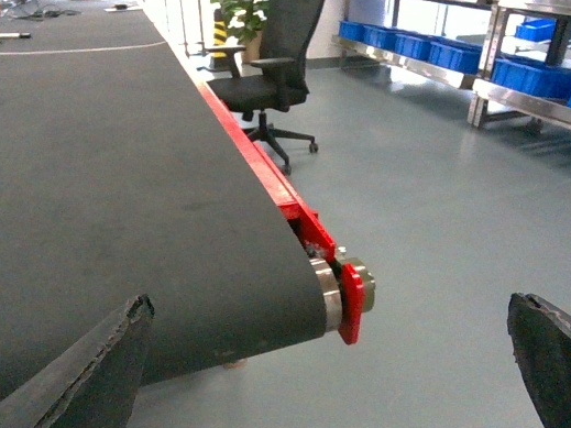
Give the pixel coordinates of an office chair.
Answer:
(275, 62)

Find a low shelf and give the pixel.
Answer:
[413,64]

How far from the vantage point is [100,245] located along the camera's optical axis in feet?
1.637

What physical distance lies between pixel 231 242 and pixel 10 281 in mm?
227

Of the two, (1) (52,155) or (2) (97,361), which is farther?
(1) (52,155)

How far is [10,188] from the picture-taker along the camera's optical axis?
618 mm

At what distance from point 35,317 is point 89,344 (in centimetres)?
38.4

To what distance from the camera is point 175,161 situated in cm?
71.0

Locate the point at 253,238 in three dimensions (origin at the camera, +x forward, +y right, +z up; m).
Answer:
(0.514, -0.037, -0.028)

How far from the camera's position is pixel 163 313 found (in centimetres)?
41.4

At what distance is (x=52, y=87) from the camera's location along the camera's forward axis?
105.9 cm

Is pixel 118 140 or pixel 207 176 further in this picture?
pixel 118 140

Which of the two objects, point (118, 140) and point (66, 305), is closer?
point (66, 305)

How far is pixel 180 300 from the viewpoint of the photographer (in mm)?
426

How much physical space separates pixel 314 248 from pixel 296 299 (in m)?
0.099

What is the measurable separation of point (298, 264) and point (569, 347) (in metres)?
0.401

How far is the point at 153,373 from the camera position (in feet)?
1.356

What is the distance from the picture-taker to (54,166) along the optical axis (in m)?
0.686

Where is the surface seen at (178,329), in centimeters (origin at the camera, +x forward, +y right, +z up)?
(41.3, -10.0, -10.8)
